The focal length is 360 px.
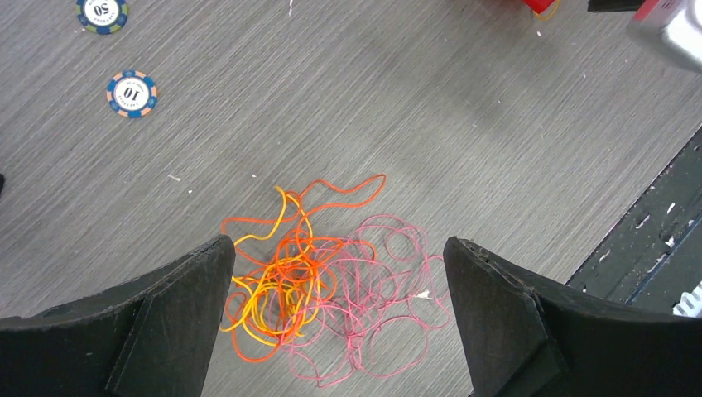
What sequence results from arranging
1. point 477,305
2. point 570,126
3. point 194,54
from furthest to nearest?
point 570,126 > point 194,54 > point 477,305

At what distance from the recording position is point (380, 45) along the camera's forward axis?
329 millimetres

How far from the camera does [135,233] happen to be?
30.2 cm

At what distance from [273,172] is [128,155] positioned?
12.2cm

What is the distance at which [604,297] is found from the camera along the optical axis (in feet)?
1.16

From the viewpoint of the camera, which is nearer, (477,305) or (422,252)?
(477,305)

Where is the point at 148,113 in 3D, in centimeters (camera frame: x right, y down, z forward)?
(-17.3, -7.3, 30.4)

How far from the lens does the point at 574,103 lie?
0.35 metres

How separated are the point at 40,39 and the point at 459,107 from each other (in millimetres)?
366

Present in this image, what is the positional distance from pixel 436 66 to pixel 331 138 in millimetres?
121

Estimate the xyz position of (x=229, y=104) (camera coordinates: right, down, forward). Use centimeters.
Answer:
(-10.6, -8.3, 31.2)

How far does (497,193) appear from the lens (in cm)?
34.2

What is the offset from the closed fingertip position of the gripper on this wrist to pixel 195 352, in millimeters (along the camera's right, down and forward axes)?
(-44, 28, -41)

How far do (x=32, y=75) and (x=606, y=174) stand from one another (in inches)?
20.84

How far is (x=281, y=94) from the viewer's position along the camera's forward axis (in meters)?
0.32

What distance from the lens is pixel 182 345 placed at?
0.10 m

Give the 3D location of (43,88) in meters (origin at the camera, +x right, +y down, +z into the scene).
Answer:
(-0.256, -0.093, 0.294)

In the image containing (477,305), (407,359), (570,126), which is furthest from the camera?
(570,126)

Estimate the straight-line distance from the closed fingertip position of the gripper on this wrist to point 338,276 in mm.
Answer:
181

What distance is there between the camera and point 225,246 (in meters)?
0.14

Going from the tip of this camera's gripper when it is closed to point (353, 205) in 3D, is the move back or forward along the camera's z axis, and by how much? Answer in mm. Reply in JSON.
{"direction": "forward", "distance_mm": 175}

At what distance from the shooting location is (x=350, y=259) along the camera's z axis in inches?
12.44

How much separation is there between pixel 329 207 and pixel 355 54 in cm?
14.2

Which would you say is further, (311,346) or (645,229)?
(645,229)

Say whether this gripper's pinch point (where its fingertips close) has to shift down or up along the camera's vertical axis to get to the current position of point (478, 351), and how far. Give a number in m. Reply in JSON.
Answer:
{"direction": "down", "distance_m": 0.030}

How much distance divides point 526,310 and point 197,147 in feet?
0.96

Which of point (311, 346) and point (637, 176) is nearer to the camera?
point (311, 346)
